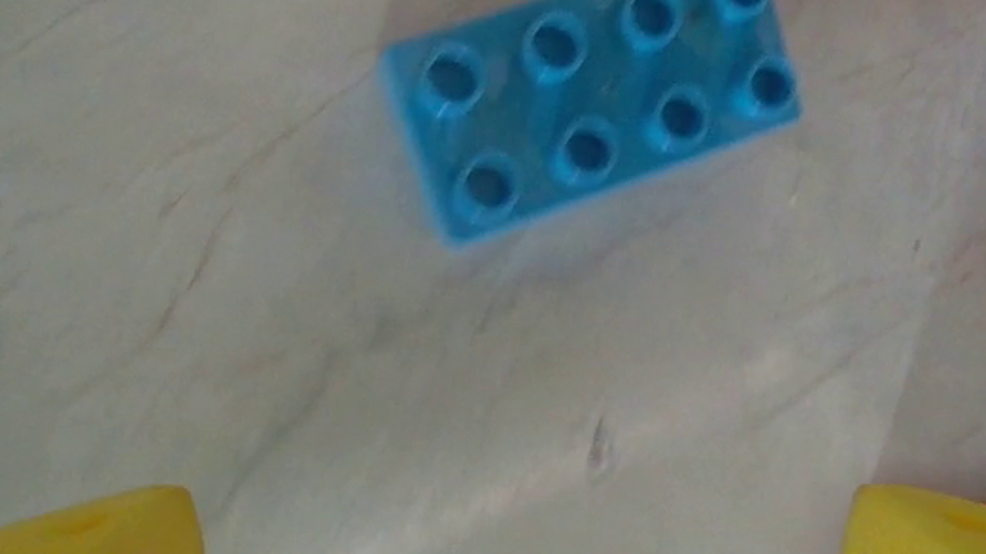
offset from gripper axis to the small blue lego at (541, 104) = right 0 cm, then up 4 cm
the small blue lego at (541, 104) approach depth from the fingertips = 4 cm
